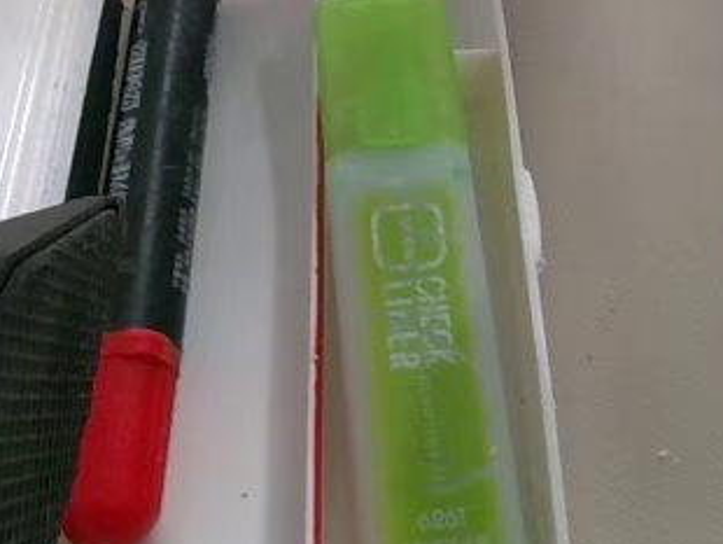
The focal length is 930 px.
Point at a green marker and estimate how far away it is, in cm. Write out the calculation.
Position in the image: (418, 309)
Endpoints: (340, 331), (491, 314)
Apparent size = √((491 - 340)² + (331 - 314)²) = 152 px
Physical size ≈ 2.5 cm
Depth = focal length × physical size / apparent size = 930 × 2.5 / 152 = 15.3 cm
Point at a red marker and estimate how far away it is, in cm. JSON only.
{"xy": [143, 239], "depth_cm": 16.4}
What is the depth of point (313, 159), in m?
0.186
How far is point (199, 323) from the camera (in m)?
0.170
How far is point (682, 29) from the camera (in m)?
0.195
